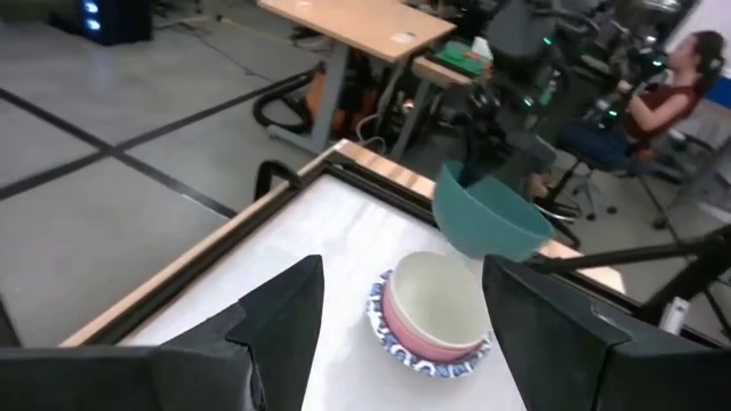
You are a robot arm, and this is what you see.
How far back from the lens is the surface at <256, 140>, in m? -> 2.602 m.
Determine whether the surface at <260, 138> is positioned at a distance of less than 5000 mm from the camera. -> Yes.
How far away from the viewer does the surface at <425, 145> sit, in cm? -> 325.4 cm.
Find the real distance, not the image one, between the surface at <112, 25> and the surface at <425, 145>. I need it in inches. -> 109.1 in.
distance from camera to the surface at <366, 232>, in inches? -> 29.4 in.
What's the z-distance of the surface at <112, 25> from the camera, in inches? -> 117.6 in.
